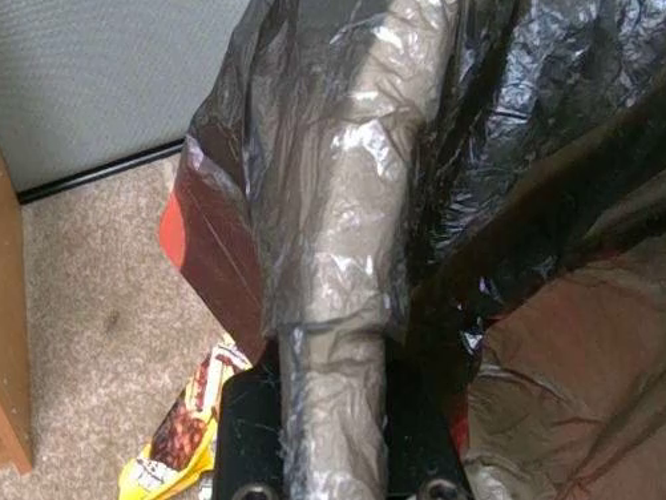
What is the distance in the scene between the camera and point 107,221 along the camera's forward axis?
745 millimetres

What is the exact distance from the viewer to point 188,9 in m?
0.732

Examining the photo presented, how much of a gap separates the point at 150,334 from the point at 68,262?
5.59 inches

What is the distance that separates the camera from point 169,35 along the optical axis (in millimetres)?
738

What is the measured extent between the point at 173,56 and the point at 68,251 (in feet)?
0.688

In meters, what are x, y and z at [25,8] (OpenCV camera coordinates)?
(-0.325, -0.192, 0.666)

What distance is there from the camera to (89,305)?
26.45 inches

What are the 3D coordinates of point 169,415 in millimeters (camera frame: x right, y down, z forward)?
(-145, 109, 556)

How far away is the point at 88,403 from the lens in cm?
59.9

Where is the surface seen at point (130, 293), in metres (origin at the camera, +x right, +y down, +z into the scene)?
(-0.218, 0.035, 0.680)

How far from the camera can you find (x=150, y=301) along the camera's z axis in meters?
0.671

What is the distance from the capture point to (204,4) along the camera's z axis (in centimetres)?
73.7

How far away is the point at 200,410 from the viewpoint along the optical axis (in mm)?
551

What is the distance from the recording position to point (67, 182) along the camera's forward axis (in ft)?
2.573
